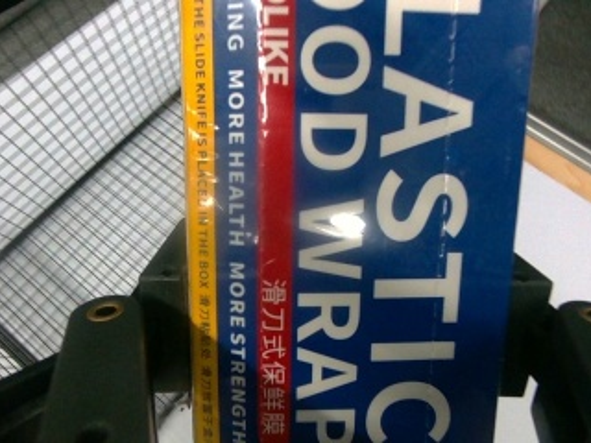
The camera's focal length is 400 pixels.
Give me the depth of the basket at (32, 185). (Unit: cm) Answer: roughly 33 cm
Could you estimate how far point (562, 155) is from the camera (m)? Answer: roughly 0.40 m
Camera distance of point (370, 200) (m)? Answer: roughly 0.05 m
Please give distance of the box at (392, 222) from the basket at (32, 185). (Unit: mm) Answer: roughly 368 mm
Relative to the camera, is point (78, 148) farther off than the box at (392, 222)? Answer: yes
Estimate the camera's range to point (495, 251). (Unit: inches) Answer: roughly 2 in
